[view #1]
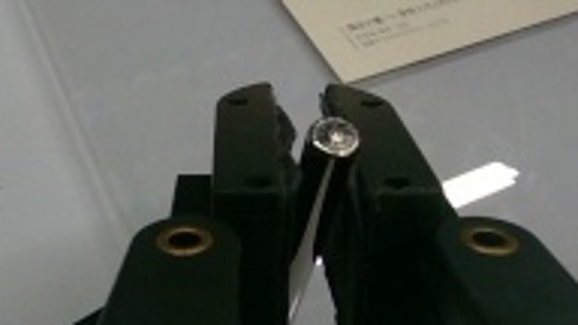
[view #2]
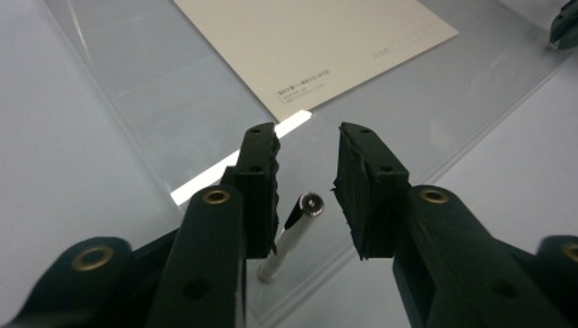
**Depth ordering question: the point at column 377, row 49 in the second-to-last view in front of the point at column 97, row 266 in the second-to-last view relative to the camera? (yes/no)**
no

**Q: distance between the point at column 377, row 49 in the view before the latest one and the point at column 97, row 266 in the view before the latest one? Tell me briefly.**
roughly 9.9 cm

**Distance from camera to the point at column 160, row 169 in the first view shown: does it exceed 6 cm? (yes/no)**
yes

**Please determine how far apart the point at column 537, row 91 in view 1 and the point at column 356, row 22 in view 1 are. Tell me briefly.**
About 5.4 cm.

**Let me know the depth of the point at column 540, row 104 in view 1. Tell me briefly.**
Roughly 18.2 cm from the viewpoint.

